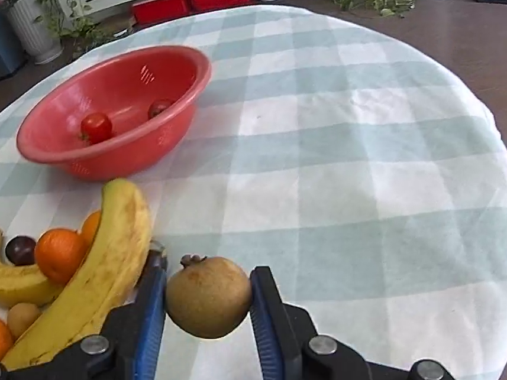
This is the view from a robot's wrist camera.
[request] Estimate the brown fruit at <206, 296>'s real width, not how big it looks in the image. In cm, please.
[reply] 2.6 cm or so.
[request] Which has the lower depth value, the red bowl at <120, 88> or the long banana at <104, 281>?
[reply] Going with the long banana.
